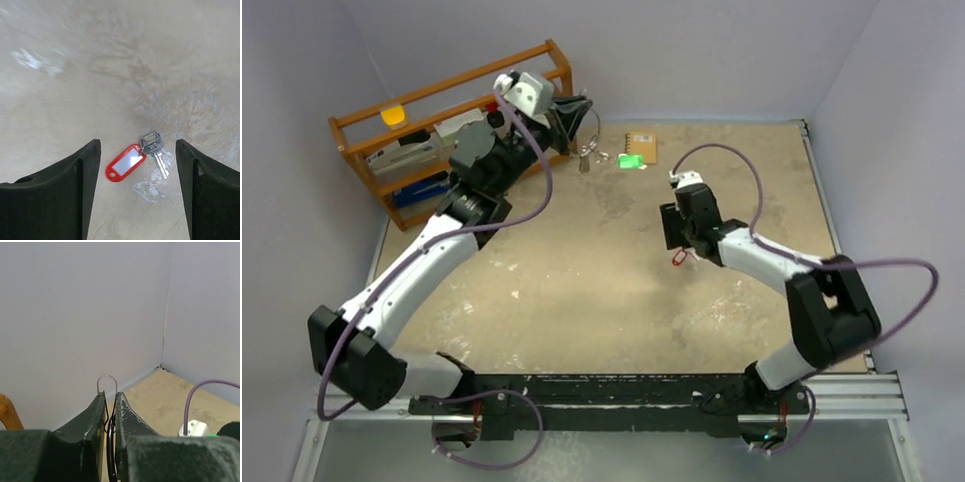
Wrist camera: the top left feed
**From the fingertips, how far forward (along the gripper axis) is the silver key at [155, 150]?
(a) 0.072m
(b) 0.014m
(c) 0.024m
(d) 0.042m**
c

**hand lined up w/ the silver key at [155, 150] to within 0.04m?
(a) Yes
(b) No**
b

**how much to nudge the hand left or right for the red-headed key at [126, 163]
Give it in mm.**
Left: 12mm

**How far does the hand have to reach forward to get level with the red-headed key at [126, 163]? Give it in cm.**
1.2cm

